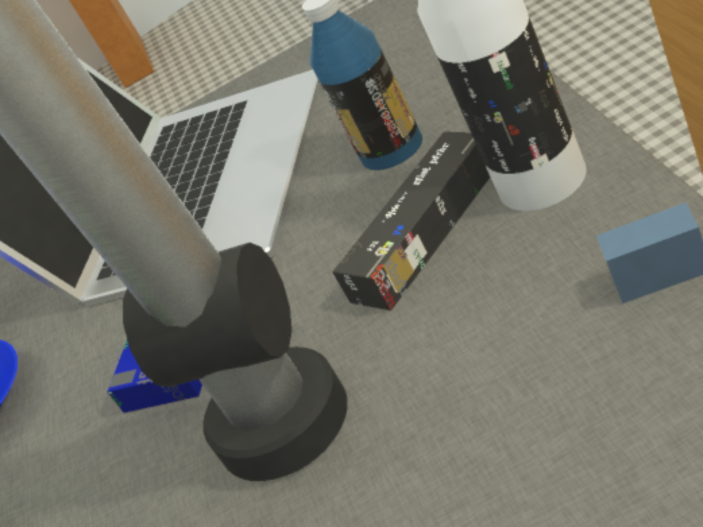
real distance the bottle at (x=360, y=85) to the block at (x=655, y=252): 34.3 cm
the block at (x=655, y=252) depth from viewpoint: 79.6 cm
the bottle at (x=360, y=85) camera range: 102.8 cm
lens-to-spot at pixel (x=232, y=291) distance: 75.5 cm
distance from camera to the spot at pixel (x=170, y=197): 73.0 cm
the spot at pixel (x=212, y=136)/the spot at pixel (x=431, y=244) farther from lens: the spot at pixel (x=212, y=136)
